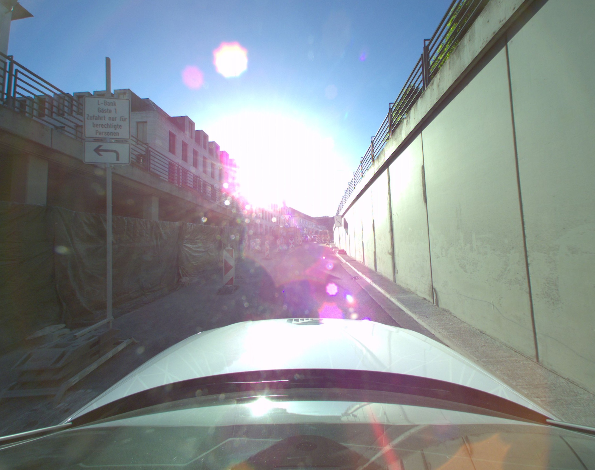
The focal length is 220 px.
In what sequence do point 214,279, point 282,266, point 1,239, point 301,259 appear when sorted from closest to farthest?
point 1,239 < point 214,279 < point 282,266 < point 301,259

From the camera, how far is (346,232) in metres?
15.7

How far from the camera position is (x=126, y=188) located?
813cm

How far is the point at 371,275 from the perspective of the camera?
7.66m

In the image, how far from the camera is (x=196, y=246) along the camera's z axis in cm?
798

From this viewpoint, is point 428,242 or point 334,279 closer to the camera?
point 428,242

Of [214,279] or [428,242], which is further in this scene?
[214,279]

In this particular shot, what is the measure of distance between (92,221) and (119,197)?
723cm

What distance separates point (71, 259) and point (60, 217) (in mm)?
695

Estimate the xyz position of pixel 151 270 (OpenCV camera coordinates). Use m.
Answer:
(-3.82, 0.93, 5.68)

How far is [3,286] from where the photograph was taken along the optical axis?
2.92 metres

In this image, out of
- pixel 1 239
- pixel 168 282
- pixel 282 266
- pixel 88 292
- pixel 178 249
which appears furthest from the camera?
pixel 282 266

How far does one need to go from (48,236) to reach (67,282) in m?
0.76

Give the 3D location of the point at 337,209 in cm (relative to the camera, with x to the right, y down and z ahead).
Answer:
(390, -256, 2419)

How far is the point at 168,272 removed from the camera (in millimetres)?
6397

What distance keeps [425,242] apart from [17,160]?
405 inches

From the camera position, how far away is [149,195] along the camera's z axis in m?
9.10

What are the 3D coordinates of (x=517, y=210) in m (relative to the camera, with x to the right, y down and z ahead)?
(2.51, -0.27, 2.59)

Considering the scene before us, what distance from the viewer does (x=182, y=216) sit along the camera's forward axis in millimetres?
15686

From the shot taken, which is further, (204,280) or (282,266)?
(282,266)

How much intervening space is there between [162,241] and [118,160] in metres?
3.33

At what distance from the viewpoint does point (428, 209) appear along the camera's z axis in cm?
453

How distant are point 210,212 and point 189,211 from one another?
1.32 m
